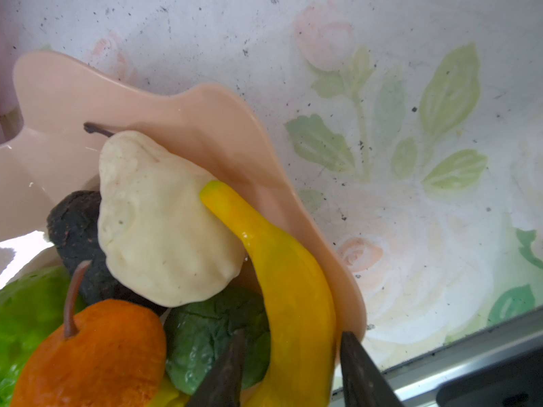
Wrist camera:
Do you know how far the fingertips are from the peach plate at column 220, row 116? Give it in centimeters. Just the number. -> 9.6
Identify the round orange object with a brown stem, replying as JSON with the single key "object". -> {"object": "pumpkin"}
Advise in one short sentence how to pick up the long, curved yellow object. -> Close the fingers gently across its narrow neck and lift it slowly, clear of the items beside it.
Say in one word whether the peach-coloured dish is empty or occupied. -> Occupied
